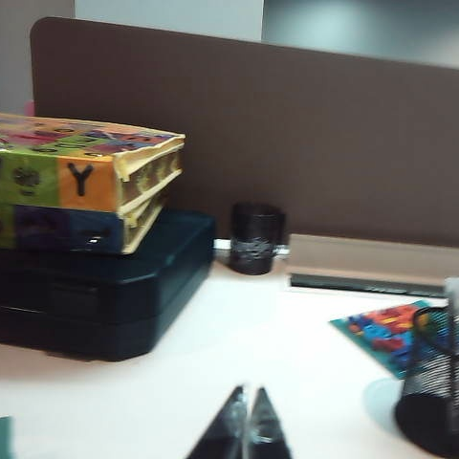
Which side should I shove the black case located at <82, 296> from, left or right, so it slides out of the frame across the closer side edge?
right
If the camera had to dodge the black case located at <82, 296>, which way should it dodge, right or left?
right
